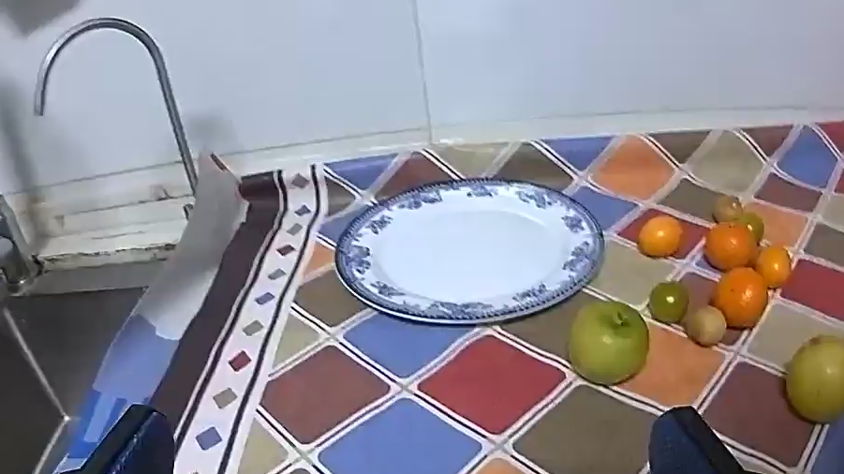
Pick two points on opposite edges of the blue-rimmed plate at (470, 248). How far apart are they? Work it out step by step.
Actual size ≈ 21.8 cm
Edges: (335, 252), (603, 252)
Apparent size = 603 - 335 = 268 px
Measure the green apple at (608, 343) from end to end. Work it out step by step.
Actual size ≈ 4.9 cm
Edges: (601, 385), (616, 302)
Apparent size = sqrt((616 - 601)^2 + (385 - 302)^2) = 84 px
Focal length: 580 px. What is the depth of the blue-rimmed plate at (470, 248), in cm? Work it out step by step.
Distance = focal length * actual size / apparent size = 580 * 21.8 / 268 = 47.2 cm
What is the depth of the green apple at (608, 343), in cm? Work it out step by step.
Distance = focal length * actual size / apparent size = 580 * 4.9 / 84 = 33.8 cm
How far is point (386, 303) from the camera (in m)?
0.41
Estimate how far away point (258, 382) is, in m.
0.37
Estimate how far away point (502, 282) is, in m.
0.43
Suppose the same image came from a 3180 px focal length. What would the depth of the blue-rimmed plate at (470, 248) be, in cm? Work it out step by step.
Distance = focal length * actual size / apparent size = 3180 * 21.8 / 268 = 258.7 cm
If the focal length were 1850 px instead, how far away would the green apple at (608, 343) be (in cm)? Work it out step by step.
Distance = focal length * actual size / apparent size = 1850 * 4.9 / 84 = 107.9 cm
